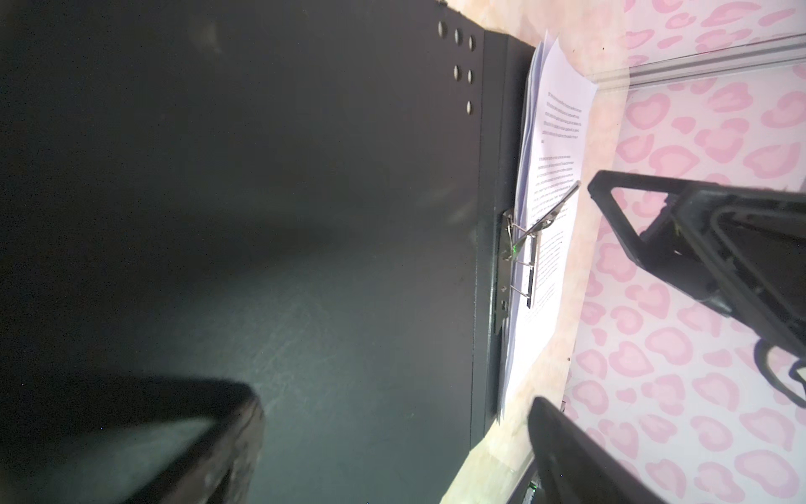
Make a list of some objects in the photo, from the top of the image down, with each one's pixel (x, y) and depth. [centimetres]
1. white paper stack: [559, 100]; 27.4 cm
2. black ring binder: [302, 205]; 9.7 cm

